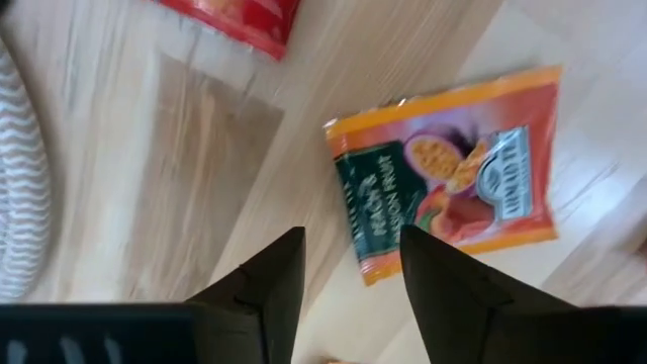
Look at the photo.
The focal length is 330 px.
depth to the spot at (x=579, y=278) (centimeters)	14.5
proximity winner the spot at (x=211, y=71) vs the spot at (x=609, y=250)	spot at (x=211, y=71)
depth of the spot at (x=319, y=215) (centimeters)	12.3
